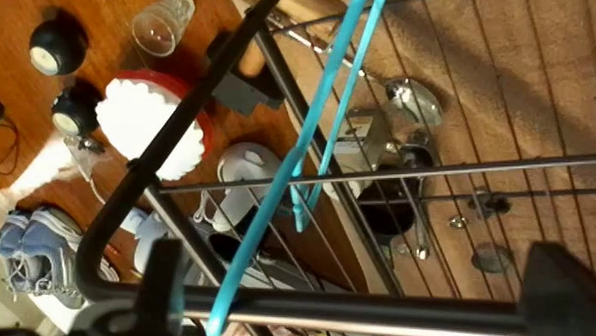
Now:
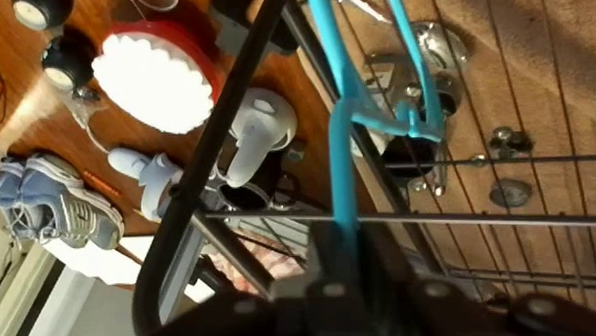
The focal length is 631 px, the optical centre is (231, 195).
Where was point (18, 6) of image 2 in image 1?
[34, 52]
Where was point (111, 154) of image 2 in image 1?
hidden
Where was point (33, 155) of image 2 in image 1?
[38, 208]
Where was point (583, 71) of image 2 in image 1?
[551, 129]
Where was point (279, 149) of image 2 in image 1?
hidden
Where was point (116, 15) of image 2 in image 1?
[123, 66]
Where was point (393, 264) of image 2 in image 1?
on the gripper
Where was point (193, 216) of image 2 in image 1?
[150, 196]
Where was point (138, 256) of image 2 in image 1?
hidden
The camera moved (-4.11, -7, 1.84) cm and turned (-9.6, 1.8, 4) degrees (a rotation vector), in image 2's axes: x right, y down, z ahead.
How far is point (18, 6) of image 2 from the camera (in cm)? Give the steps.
In image 1: (34, 52)
Lens distortion: small
Without the rotation = (34, 52) rotated by (9.6, -1.8, -4) degrees = (-13, -51)
Disparity in y = -51 - 6 = -57 px
Pixels from centre = -51 - 195 = -246 px
Depth = (focal length * move down - pixels from centre * move ahead) / disparity = (631 * (-7) - (-246) * 1.84) / (-57) = (-4417 - (-452.64)) / (-57) = -3964.36 / (-57) = 69.6 cm
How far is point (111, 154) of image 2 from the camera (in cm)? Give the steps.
In image 1: hidden, so can't triangulate
Estimated depth ~ 97.9 cm
